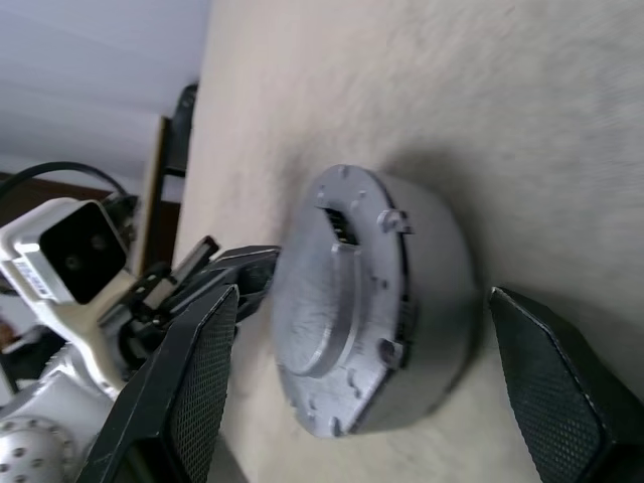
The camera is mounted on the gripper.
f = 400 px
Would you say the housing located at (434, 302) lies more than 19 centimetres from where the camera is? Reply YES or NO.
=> NO
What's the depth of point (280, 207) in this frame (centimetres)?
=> 25.6 centimetres
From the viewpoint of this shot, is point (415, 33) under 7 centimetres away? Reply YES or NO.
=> NO
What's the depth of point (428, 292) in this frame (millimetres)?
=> 93 millimetres
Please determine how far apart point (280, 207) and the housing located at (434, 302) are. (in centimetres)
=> 17.5 centimetres
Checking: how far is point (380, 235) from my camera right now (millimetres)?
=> 100 millimetres
